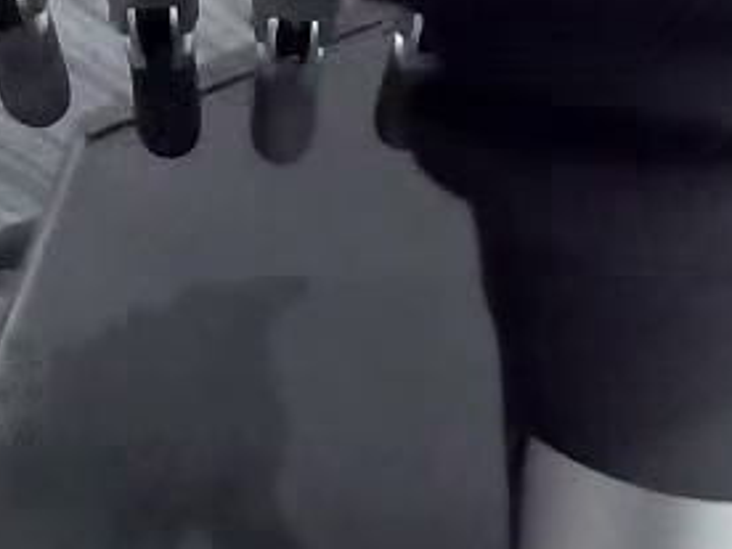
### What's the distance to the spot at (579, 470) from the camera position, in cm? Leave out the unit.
6.5

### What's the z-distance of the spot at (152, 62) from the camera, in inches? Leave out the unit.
6.4

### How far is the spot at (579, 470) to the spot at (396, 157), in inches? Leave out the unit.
7.1

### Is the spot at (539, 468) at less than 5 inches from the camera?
Yep.

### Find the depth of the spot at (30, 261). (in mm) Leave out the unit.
404

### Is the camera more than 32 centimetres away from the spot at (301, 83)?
Nope.

